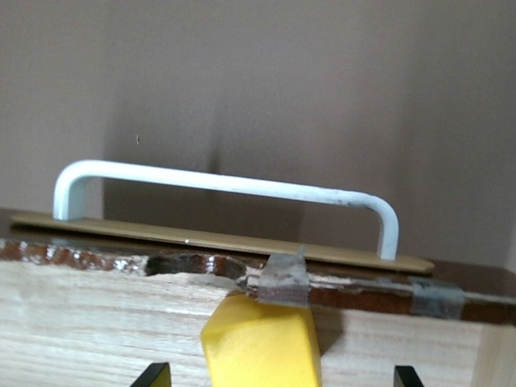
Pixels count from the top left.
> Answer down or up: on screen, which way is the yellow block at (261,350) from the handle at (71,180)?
Down
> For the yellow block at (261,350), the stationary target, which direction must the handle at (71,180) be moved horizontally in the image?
Right
